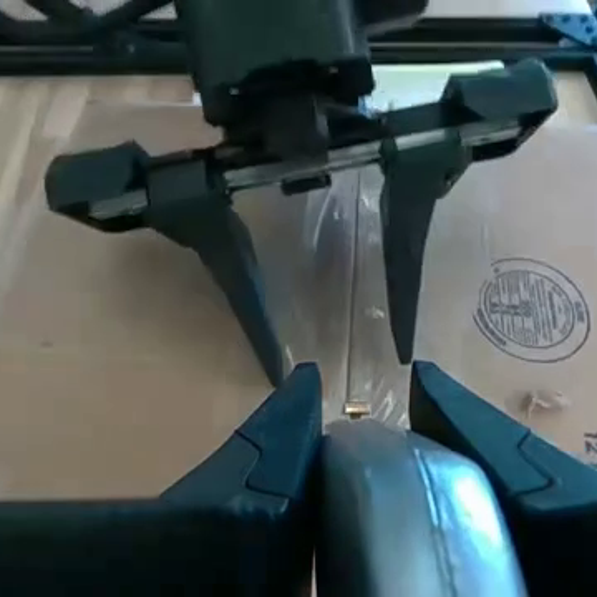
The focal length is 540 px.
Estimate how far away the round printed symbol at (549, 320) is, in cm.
40.4
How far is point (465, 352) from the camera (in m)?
0.406
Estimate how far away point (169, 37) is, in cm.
58.8
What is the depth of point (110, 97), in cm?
55.9
